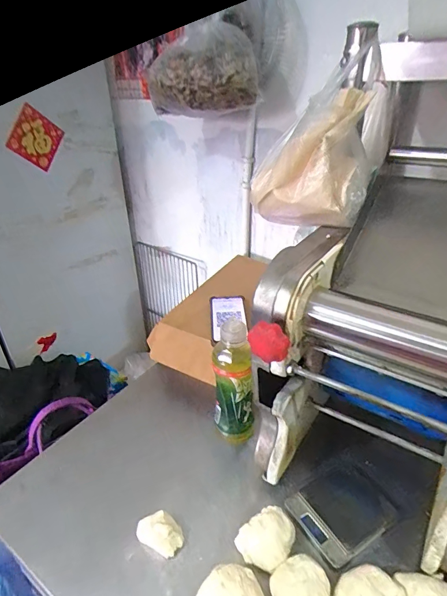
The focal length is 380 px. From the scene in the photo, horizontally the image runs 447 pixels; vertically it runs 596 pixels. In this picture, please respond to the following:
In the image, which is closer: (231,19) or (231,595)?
(231,595)

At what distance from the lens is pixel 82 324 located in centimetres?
138.3

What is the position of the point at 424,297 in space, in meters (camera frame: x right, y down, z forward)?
(0.265, 0.000, 0.503)

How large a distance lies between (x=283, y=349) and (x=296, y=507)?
29.4cm

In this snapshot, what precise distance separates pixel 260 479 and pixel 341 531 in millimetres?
129

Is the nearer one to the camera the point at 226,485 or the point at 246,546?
the point at 246,546

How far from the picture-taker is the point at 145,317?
1.521m

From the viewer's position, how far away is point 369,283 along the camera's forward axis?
19.93 inches

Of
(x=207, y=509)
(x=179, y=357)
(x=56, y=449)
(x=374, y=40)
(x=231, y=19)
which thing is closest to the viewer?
(x=374, y=40)

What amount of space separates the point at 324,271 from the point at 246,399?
0.936 feet

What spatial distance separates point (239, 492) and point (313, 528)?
120 mm

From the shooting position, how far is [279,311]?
0.431m

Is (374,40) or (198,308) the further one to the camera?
(198,308)

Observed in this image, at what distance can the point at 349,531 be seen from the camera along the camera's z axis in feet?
1.716

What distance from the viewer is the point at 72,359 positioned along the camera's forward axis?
1.157 meters

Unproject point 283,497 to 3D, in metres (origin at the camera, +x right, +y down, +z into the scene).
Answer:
(0.089, 0.299, 0.573)

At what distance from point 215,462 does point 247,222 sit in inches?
26.34

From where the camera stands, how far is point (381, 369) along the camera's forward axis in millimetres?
424

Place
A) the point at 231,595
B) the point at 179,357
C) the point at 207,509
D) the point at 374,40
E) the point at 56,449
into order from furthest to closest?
the point at 179,357 > the point at 56,449 > the point at 207,509 > the point at 374,40 > the point at 231,595

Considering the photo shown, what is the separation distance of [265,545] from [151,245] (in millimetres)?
1027

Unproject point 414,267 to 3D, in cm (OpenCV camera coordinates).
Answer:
(26.2, -4.2, 52.3)

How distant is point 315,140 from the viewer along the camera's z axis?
1.560ft

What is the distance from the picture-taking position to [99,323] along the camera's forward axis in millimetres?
1401
